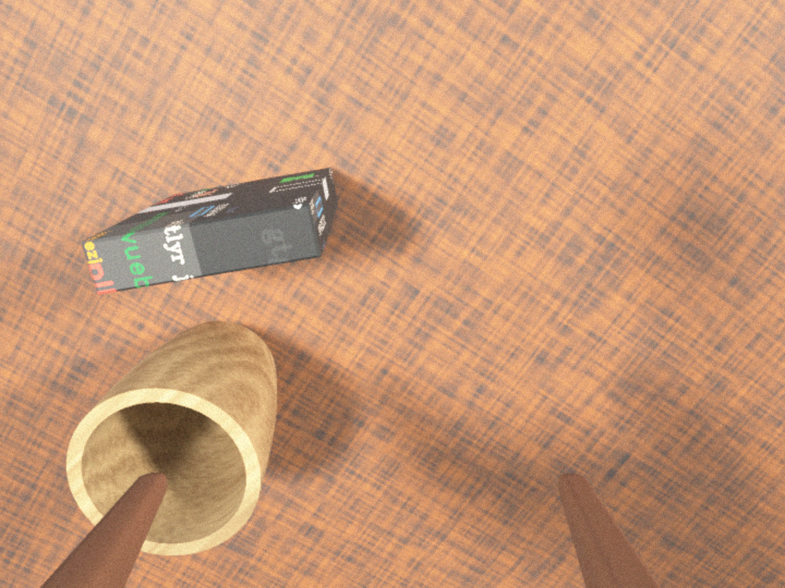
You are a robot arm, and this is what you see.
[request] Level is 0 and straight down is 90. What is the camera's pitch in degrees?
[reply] 73
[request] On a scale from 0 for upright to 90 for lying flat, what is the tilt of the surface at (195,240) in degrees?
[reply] 90
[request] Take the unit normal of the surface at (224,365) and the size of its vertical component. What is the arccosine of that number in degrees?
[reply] 87
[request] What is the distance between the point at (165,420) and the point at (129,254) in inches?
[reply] 4
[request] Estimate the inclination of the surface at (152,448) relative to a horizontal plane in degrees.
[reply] 85
